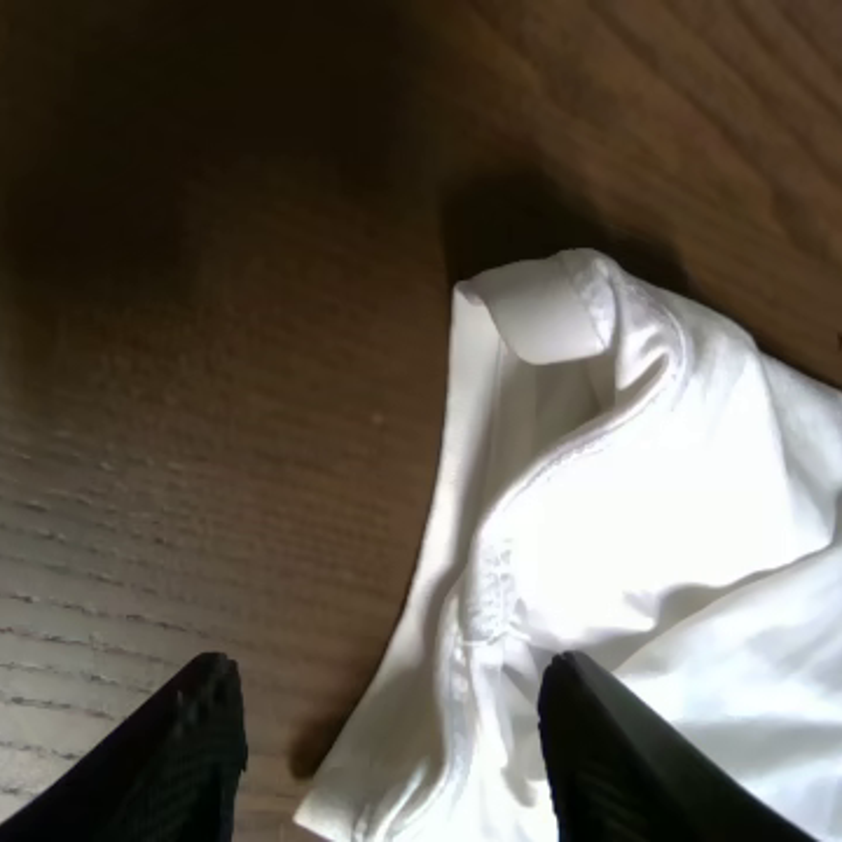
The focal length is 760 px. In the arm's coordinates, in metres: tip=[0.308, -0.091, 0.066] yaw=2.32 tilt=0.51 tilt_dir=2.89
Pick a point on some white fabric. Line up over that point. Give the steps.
White fabric: pixel (702, 525)
Going straight down, the gripper lands at: (234, 517)
Error right in the image ≈ 0.104 m
Error up in the image ≈ -0.006 m
Image right, in the arm's axes = (cos(yaw), sin(yaw)) = (cos(2.32), sin(2.32)) = (-0.681, 0.732)
Image up, in the arm's axes = (-sin(yaw), cos(yaw)) = (-0.732, -0.681)
Move = error right × image right + error up × image up = 0.104 × (-0.681, 0.732) + (-0.006) × (-0.732, -0.681) = (-0.066, 0.080) m
Goal = tip + move = (0.308, -0.091) + (-0.066, 0.080) = (0.242, -0.011) m
Distance to move = √((-0.066)² + 0.080²) = 0.104 m
Lined up to begin with (within 0.02 m)? 0.104 ≥ 0.02, so no
